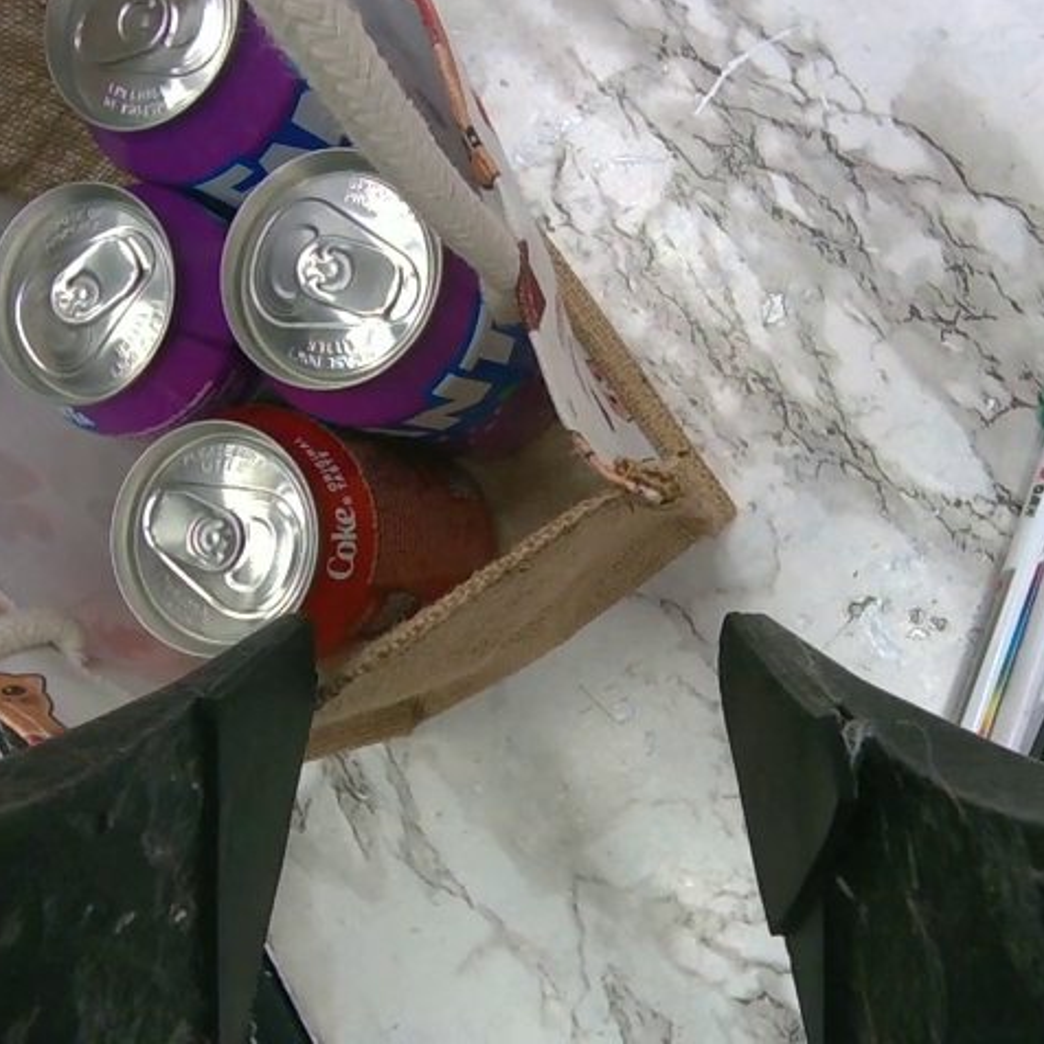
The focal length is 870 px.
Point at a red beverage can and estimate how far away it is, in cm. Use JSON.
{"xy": [251, 518], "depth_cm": 19.2}
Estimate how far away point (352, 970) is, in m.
0.311
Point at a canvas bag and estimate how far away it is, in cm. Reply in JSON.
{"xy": [610, 494], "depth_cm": 13.9}
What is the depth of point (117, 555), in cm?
20.0
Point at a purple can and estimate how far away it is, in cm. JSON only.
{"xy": [108, 321], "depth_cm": 20.3}
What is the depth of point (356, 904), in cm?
31.1
